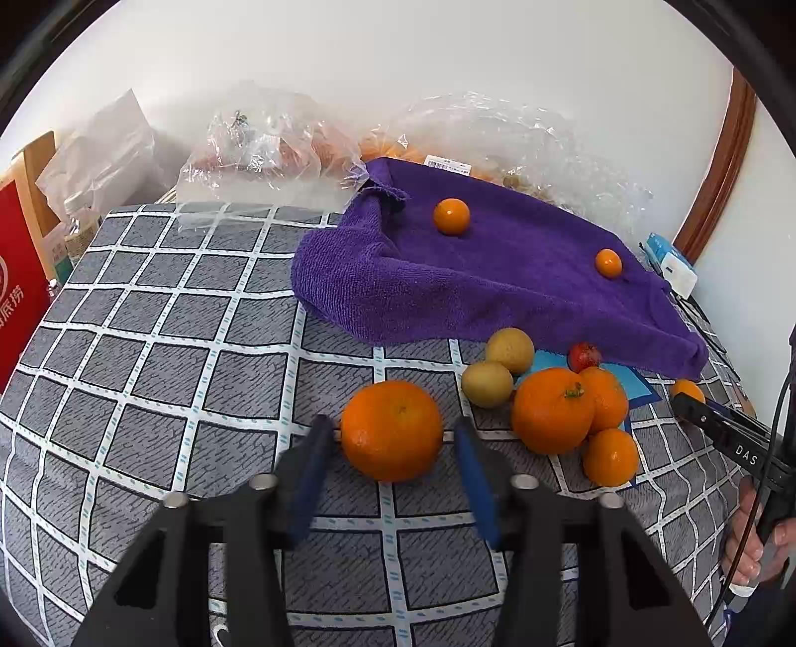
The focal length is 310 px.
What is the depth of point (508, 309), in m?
0.158
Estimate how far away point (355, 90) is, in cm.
32.3
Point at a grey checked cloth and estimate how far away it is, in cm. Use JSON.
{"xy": [149, 378], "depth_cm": 11.3}
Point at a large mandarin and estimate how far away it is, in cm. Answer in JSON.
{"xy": [392, 431], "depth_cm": 10.0}
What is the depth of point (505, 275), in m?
0.221
